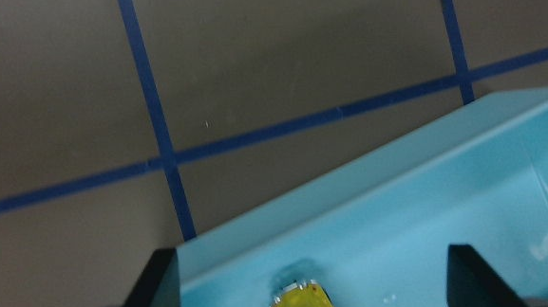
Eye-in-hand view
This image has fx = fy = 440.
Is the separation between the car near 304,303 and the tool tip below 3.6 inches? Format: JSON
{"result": false}
